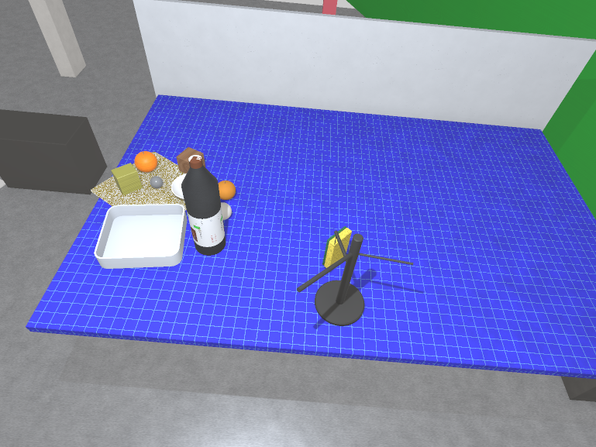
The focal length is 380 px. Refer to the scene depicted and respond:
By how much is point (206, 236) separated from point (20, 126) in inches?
75.99

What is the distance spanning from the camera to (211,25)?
4.512ft

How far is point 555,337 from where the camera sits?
3.194 feet

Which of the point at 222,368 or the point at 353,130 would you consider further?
the point at 222,368

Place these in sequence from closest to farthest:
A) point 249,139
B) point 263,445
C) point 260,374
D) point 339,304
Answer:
1. point 339,304
2. point 249,139
3. point 263,445
4. point 260,374

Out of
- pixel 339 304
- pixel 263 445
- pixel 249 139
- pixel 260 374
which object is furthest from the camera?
pixel 260 374

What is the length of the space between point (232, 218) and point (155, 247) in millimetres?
240

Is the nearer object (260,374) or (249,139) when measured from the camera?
(249,139)

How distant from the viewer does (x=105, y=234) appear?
3.512 ft

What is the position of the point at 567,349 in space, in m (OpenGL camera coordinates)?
(0.680, -0.316, -0.954)

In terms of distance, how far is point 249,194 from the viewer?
4.083ft

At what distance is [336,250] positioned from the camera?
3.235 ft

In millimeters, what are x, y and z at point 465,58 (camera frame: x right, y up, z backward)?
(618, 609, -1406)

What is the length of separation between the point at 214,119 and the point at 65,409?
1379 millimetres

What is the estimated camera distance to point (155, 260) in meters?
1.015

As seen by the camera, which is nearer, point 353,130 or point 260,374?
point 353,130

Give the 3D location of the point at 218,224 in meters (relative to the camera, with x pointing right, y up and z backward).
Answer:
(-0.210, -0.002, -1.001)

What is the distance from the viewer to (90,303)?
955 millimetres

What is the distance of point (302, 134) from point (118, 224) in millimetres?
740

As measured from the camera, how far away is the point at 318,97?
5.125ft

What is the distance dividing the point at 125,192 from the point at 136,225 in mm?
142

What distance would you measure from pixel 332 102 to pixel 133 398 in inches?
60.49

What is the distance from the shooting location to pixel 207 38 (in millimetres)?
1409
